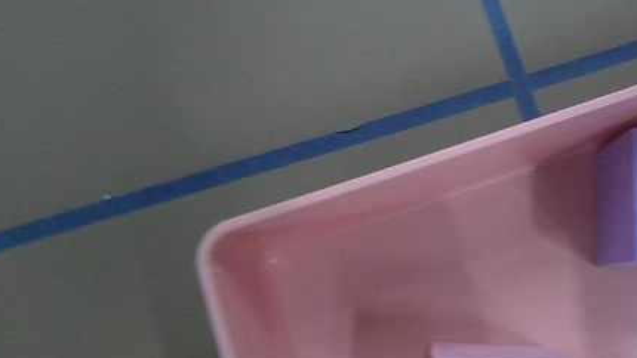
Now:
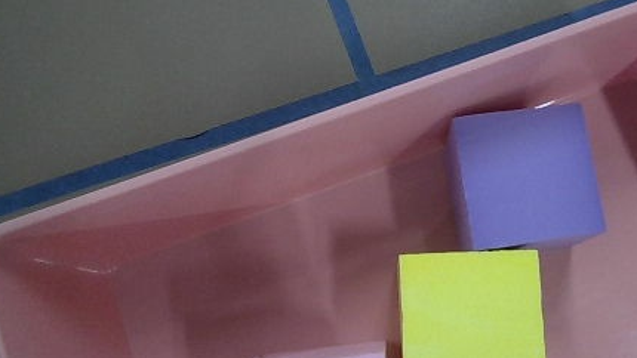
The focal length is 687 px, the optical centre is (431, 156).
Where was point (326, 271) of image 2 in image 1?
[479, 267]
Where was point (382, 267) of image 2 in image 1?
[533, 265]
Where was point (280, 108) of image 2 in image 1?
[433, 104]
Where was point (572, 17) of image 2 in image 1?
out of view
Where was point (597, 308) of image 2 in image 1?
out of view
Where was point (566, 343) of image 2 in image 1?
out of view
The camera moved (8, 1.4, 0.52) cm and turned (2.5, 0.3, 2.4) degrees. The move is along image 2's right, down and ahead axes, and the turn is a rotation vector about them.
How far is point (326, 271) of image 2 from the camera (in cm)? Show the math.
In image 1: (479, 267)
Lens distortion: small
Without the rotation = (479, 267) rotated by (-2.5, -0.3, -2.4) degrees = (481, 296)
Parallax in x = 481 - 326 = 155 px
Pixels from centre = 481 - 431 = 50 px
Depth = (focal length * move right - pixels from centre * move ahead) / parallax = (687 * 8 - 50 * 0.52) / 155 = (5496 - 26) / 155 = 5470 / 155 = 35.3 cm
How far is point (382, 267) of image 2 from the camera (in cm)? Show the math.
In image 1: (533, 265)
Lens distortion: small
Without the rotation = (533, 265) rotated by (-2.5, -0.3, -2.4) degrees = (535, 292)
Parallax in x = 535 - 382 = 153 px
Pixels from centre = 535 - 431 = 104 px
Depth = (focal length * move right - pixels from centre * move ahead) / parallax = (687 * 8 - 104 * 0.52) / 153 = (5496 - 54.08) / 153 = 5441.92 / 153 = 35.6 cm
